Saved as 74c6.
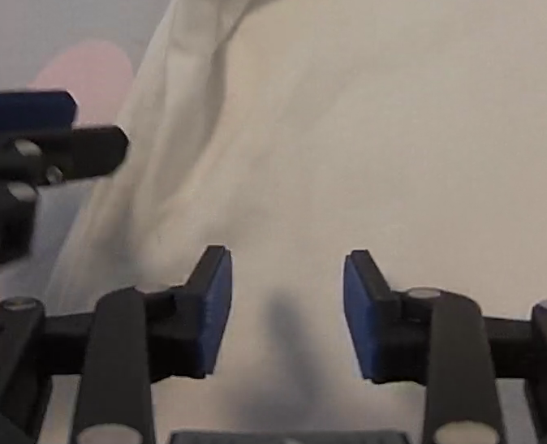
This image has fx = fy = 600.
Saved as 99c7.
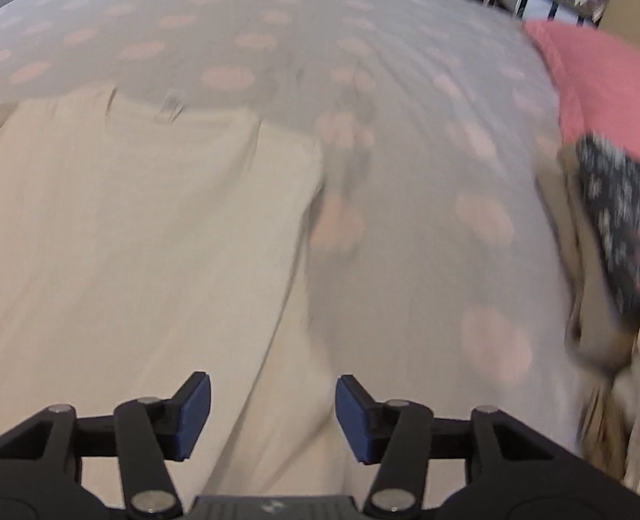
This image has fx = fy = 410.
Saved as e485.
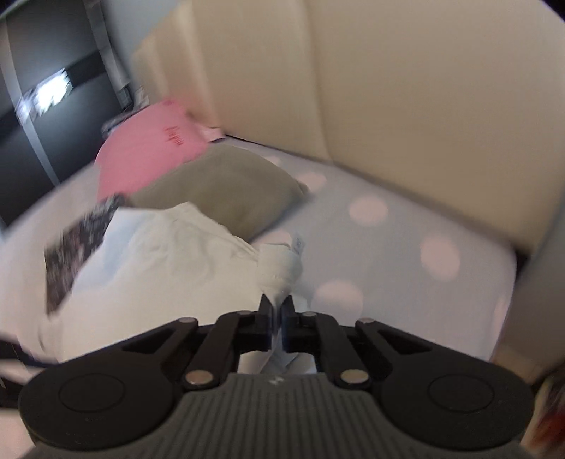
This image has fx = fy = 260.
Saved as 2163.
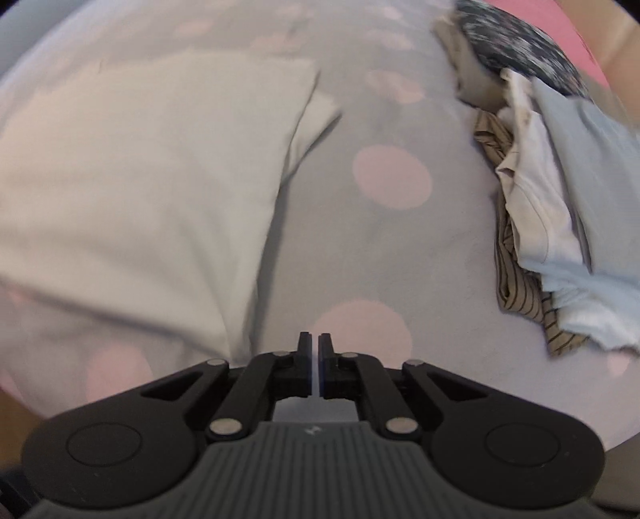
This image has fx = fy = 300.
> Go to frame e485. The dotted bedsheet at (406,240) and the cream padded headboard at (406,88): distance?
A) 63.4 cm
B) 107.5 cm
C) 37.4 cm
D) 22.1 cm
D
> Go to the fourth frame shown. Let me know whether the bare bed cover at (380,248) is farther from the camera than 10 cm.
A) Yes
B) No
A
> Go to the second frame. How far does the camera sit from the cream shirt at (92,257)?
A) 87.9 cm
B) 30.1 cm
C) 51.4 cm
B
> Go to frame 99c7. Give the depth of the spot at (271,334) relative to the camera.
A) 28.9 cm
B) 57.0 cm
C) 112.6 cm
A
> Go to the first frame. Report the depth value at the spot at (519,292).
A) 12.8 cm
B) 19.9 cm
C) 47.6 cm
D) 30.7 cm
B
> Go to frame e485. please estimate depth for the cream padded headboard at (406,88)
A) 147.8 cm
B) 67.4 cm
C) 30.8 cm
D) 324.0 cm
C
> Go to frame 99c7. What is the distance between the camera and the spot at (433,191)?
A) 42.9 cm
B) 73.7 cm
A
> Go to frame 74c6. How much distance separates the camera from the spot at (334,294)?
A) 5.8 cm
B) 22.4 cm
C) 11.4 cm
B
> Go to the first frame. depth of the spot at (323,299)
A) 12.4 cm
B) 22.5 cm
B
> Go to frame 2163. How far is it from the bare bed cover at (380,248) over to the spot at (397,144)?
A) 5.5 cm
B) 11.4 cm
B
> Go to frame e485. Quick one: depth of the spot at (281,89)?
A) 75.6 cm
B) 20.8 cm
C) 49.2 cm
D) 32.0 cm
C
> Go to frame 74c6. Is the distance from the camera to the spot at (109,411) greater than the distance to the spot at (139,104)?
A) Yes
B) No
B
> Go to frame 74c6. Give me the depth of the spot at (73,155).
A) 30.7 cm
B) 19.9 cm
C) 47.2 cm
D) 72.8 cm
B
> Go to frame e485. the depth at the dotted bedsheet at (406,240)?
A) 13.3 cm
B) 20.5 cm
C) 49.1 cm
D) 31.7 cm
D
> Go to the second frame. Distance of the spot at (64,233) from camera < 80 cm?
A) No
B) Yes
B
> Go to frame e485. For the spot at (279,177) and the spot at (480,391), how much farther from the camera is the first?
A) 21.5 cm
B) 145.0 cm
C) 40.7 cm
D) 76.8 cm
C
